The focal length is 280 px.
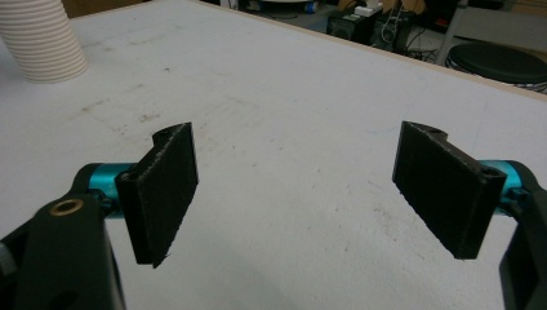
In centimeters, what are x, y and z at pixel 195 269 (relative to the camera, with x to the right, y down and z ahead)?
(-4.9, 7.3, 17.7)

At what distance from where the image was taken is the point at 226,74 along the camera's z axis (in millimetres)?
376

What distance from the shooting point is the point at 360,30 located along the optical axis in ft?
5.176

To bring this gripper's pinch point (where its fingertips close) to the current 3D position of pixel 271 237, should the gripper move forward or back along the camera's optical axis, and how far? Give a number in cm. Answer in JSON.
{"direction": "forward", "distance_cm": 8.3}

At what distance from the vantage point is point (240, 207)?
21.4 centimetres

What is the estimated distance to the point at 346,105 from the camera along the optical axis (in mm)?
325

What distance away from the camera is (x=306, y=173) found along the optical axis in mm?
242

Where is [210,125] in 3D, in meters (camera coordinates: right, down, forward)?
(-0.064, -0.030, 0.290)

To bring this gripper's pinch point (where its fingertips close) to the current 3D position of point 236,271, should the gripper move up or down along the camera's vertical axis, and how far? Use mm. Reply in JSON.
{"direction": "down", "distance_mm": 67}

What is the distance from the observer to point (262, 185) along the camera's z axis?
0.230 metres

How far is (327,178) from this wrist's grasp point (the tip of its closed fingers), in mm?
132

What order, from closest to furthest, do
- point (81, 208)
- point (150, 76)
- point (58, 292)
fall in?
point (58, 292) < point (81, 208) < point (150, 76)

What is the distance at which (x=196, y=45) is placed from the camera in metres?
0.450

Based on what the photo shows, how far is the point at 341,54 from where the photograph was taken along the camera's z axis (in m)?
0.432

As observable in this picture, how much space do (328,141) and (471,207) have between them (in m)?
0.204

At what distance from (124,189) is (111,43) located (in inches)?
18.91

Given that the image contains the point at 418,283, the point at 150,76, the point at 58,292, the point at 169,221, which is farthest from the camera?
the point at 150,76

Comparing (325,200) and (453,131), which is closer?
(325,200)

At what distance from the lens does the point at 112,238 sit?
0.629ft

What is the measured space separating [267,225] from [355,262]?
6.4 cm

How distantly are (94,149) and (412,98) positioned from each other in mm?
350

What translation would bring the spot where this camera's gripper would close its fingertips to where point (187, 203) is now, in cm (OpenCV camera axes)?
(-4.0, 1.1, -1.1)

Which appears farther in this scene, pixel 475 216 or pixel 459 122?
pixel 459 122

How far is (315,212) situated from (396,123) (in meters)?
0.155

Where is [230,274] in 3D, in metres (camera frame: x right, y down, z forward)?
(-0.027, 0.075, 0.175)

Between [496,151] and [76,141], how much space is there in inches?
15.94

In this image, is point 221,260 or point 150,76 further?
point 150,76
